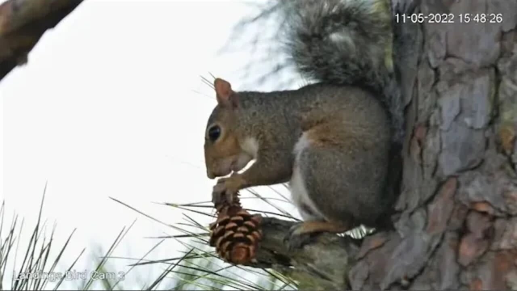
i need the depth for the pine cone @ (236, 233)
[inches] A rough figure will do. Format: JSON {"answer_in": 38}
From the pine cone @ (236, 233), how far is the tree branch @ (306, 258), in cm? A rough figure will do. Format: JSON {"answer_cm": 6}
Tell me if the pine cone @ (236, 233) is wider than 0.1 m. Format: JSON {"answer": false}
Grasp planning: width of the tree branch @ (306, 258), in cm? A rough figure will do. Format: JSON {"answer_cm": 5}
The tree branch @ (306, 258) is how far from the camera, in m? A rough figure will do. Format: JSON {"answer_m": 0.99}
